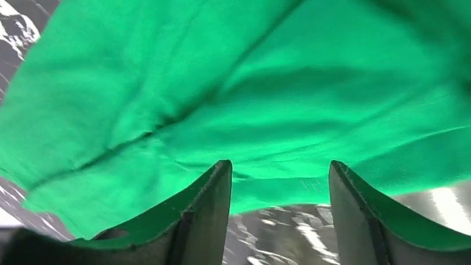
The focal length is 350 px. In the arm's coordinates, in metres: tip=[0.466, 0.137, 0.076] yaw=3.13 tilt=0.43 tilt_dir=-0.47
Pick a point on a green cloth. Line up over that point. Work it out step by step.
Green cloth: pixel (271, 40)
Going straight down, the gripper lands at: (316, 106)
Offset right in the picture ≈ -0.027 m
Offset up in the picture ≈ 0.030 m
Picture right, in the arm's axes = (cos(yaw), sin(yaw)) = (cos(3.13), sin(3.13)) = (-1.000, 0.012)
Picture up, in the arm's axes = (-sin(yaw), cos(yaw)) = (-0.012, -1.000)
Move = offset right × picture right + offset up × picture up = -0.027 × (-1.000, 0.012) + 0.030 × (-0.012, -1.000) = (0.027, -0.030) m
New position = tip + move = (0.466, 0.137) + (0.027, -0.030) = (0.493, 0.107) m
Length of the move = √(0.027² + (-0.030)²) = 0.040 m
Lined up before moving (within 0.02 m)? 0.040 ≥ 0.02, so no
